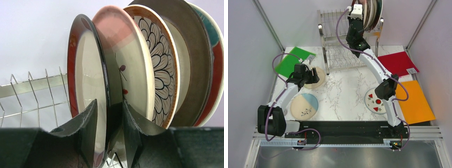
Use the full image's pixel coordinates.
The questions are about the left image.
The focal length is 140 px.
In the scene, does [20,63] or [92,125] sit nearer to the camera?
[92,125]

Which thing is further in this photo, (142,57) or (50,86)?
(50,86)

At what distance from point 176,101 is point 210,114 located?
5.9 centimetres

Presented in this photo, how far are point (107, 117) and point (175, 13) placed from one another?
14.0 centimetres

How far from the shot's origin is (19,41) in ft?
0.876

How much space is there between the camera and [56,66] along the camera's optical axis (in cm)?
32.0

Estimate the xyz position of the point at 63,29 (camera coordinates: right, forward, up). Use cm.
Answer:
(-9.8, 27.9, 11.4)

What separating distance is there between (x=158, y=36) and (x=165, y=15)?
0.092ft

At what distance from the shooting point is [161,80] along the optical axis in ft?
0.569

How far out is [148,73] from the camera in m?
0.117

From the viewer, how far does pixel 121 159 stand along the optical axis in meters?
0.149

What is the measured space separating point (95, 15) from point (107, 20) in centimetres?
3.1

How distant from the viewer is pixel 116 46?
157 mm

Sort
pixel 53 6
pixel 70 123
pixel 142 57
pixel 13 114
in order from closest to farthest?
pixel 70 123 < pixel 142 57 < pixel 53 6 < pixel 13 114

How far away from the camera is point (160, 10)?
0.558 feet

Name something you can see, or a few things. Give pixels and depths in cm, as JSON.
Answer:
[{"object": "pink-and-cream plate", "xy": [126, 52], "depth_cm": 14.4}]

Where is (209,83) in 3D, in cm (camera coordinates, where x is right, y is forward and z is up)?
(9.4, 12.9, 0.0)

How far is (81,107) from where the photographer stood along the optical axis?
0.258m
